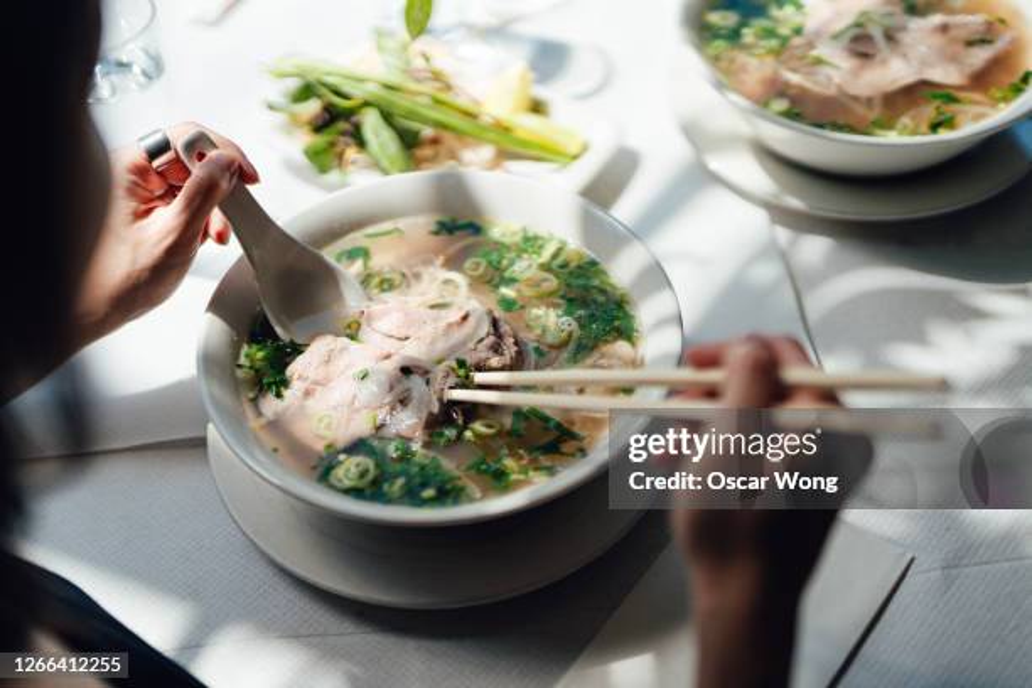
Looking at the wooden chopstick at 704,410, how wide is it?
0.7 cm
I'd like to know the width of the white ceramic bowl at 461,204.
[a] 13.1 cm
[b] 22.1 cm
[b]
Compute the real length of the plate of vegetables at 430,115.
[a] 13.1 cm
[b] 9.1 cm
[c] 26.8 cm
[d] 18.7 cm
[d]
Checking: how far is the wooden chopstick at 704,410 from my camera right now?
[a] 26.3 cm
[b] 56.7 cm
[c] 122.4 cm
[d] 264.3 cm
[b]
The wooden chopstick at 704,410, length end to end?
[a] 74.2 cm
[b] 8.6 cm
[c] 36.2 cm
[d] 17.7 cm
[d]
